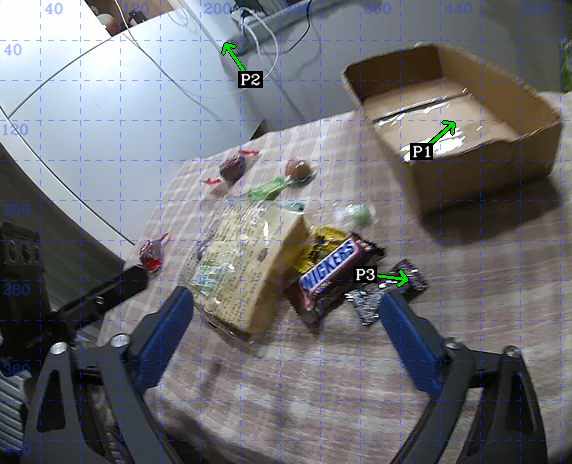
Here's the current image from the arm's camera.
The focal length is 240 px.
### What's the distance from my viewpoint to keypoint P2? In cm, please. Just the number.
58.4

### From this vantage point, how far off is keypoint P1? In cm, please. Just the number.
20.2

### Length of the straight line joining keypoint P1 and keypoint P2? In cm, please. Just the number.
71.4

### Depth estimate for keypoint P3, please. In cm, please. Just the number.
14.4

